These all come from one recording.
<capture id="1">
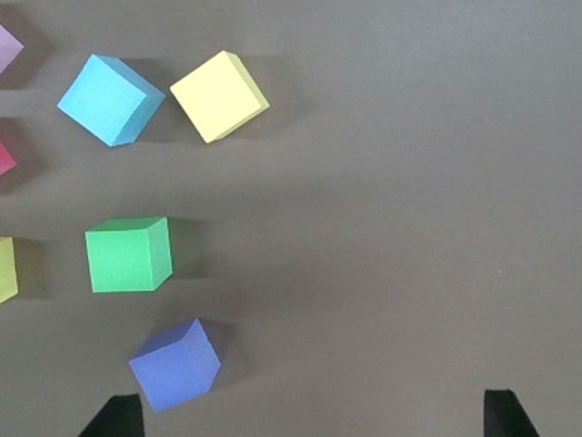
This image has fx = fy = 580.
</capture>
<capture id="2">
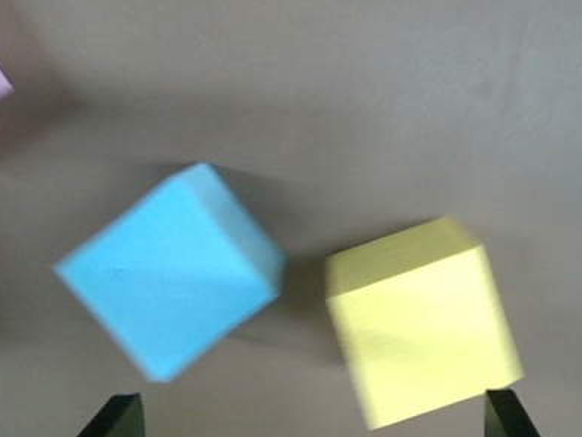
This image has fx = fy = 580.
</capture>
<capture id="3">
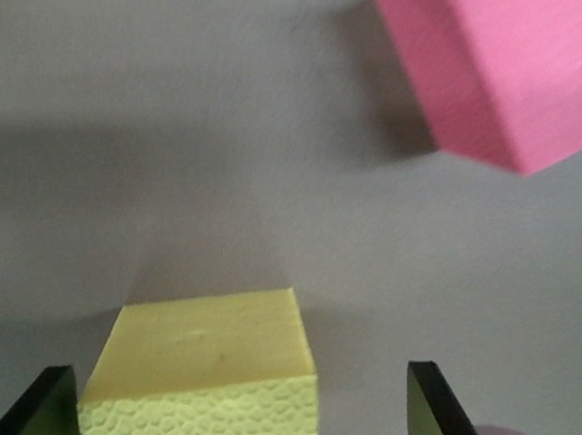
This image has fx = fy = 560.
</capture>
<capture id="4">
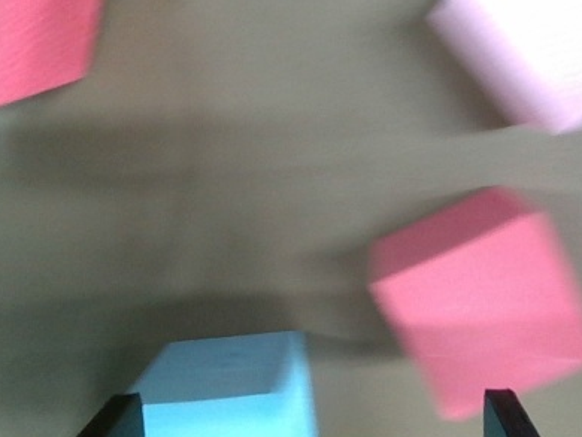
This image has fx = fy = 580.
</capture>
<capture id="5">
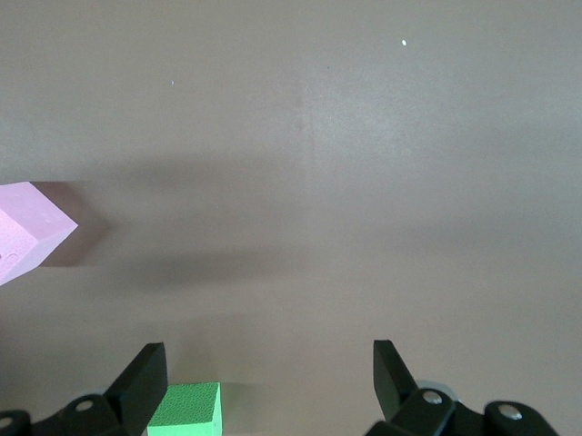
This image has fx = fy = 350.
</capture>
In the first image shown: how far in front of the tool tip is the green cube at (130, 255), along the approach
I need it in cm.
Approx. 38.3 cm.
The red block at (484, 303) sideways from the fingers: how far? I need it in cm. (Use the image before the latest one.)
5.7 cm to the right to line up with the red block at (484, 303).
